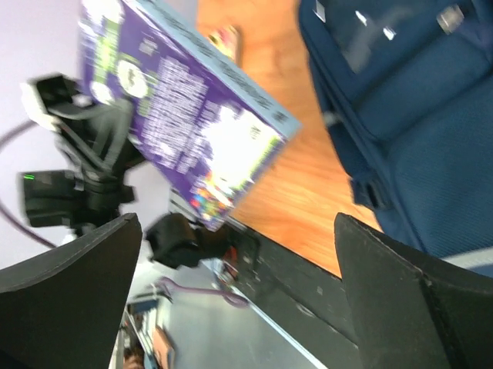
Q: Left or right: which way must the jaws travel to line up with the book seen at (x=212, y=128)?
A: Left
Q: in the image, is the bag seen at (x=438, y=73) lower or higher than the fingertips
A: Higher
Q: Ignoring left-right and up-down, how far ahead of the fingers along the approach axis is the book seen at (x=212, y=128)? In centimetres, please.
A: 10.4 centimetres
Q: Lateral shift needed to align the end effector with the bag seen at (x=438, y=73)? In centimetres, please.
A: Right: 14.4 centimetres
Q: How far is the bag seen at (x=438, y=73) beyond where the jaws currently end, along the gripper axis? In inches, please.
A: 4.8 inches
